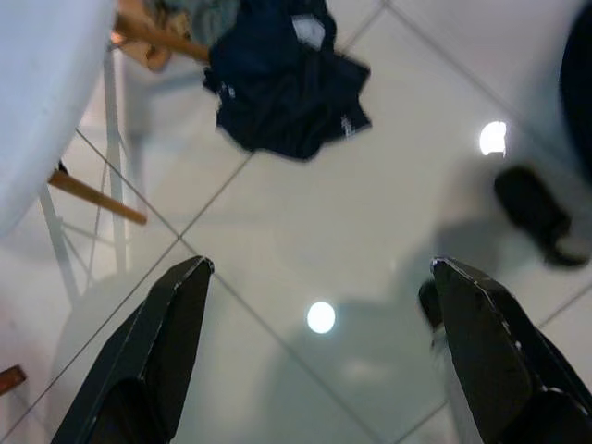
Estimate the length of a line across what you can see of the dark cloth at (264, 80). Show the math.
Real size ~ 28.6 cm
Edge pixels: (205, 80), (365, 80)
Size in the image = 365 - 205 = 160 px
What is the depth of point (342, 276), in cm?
67.2
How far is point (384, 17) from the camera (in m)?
0.617
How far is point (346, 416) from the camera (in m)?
0.704
